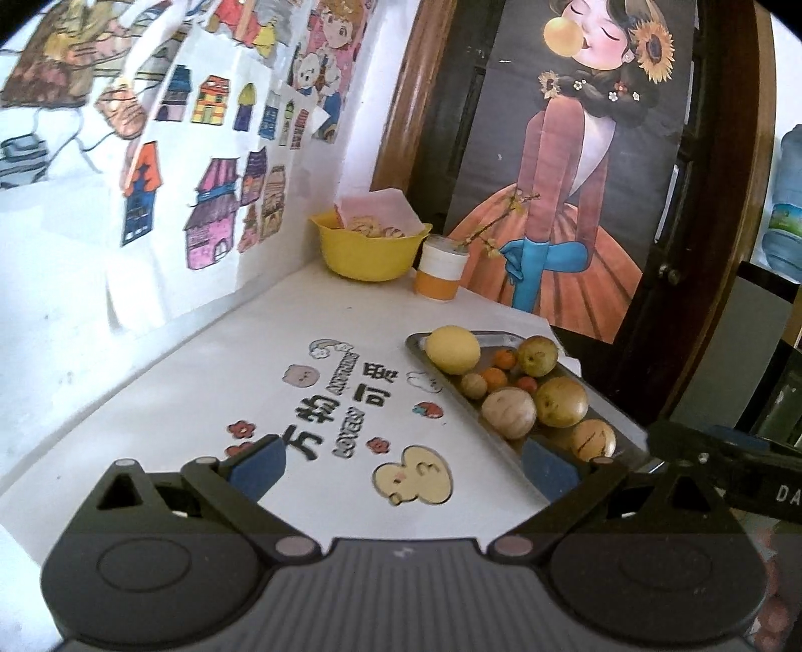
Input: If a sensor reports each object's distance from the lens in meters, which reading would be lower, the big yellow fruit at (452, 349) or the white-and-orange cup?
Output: the big yellow fruit
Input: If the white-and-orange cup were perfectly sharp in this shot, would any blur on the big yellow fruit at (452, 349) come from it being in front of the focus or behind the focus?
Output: in front of the focus
